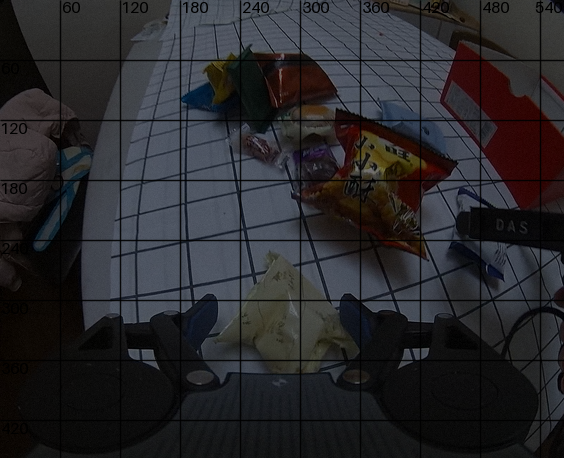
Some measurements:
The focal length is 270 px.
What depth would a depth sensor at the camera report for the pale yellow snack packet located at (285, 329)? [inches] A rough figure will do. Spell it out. Five inches.
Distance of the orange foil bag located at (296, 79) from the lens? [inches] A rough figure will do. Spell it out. Ten inches.
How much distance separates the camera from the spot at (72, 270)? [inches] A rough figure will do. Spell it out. Twenty-one inches.
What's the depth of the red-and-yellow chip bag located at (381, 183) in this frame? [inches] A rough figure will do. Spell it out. Six inches.
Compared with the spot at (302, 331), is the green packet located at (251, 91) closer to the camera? No.
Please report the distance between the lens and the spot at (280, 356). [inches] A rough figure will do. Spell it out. Five inches.
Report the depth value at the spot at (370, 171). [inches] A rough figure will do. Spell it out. Six inches.
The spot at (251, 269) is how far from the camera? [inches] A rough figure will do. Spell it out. Eight inches.
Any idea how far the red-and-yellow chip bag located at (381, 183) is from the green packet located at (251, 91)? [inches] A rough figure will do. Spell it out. Seven inches.
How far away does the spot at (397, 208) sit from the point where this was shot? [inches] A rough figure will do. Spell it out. Six inches.
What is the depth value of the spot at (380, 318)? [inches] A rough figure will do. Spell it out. Four inches.
